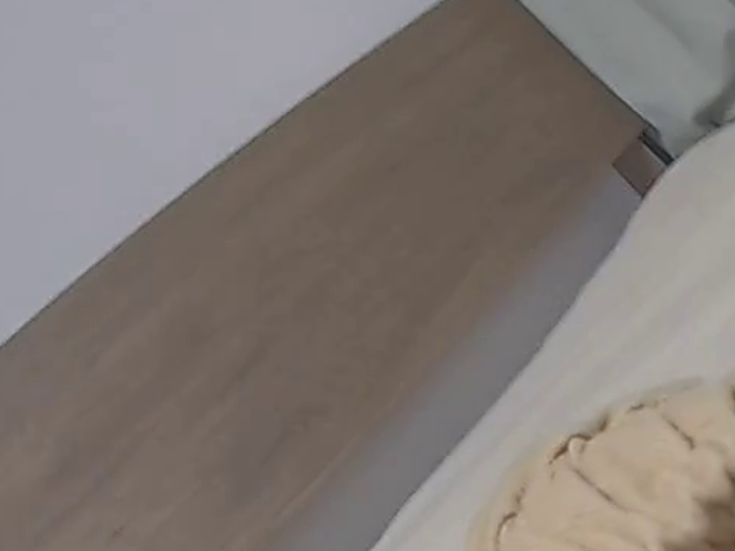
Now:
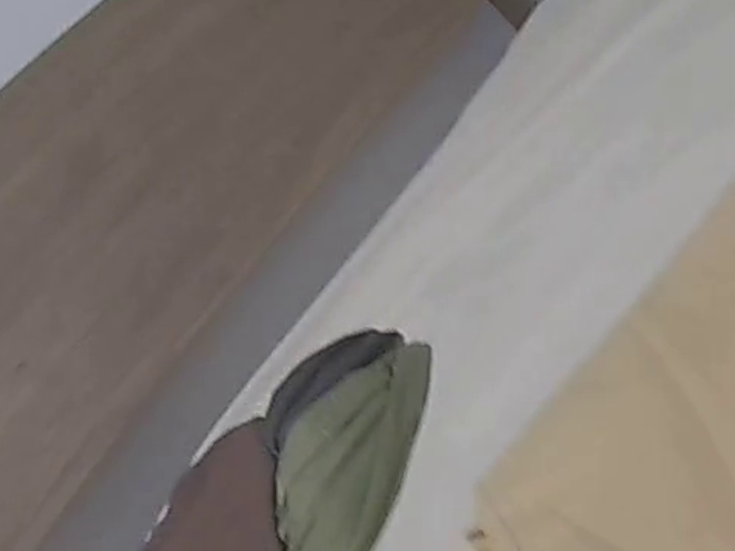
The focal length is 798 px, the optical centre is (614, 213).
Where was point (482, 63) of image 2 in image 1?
[602, 235]
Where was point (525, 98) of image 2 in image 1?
[647, 310]
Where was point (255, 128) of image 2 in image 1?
[368, 301]
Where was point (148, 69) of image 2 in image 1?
[263, 236]
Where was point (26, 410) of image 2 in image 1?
out of view
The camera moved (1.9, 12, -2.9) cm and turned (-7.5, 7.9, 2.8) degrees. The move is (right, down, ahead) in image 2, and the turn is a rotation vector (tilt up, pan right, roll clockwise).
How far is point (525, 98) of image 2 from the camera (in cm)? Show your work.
Match in image 1: (647, 310)
Lens distortion: small
Without the rotation = (647, 310) rotated by (7.5, -7.9, -2.8) degrees = (539, 206)
Shift in y = 206 - 98 = 108 px
Pixels from centre = 206 - 213 = -7 px
Depth = (focal length * move down - pixels from centre * move ahead) / shift = (798 * 12 - (-7) * (-2.9)) / 108 = (9576 - 20.3) / 108 = 9555.7 / 108 = 88.5 cm
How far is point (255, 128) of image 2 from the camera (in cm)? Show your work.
Match in image 1: (368, 301)
Lens distortion: too large to triangulate
Depth ≈ 102.0 cm
